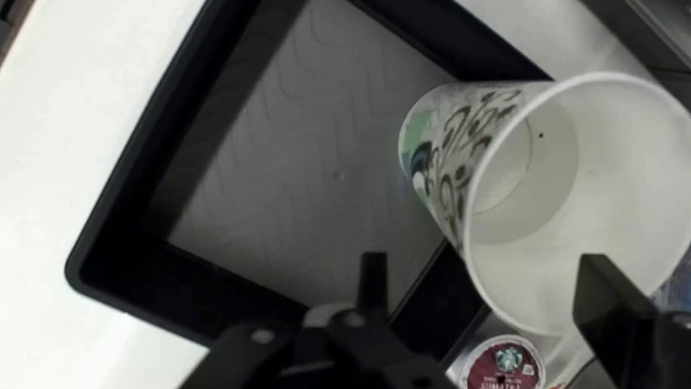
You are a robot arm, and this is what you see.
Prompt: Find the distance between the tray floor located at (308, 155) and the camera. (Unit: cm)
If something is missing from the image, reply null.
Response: Approx. 28.9 centimeters

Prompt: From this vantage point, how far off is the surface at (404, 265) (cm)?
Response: Approx. 31.8 centimeters

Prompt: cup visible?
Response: Yes

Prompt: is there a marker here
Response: No

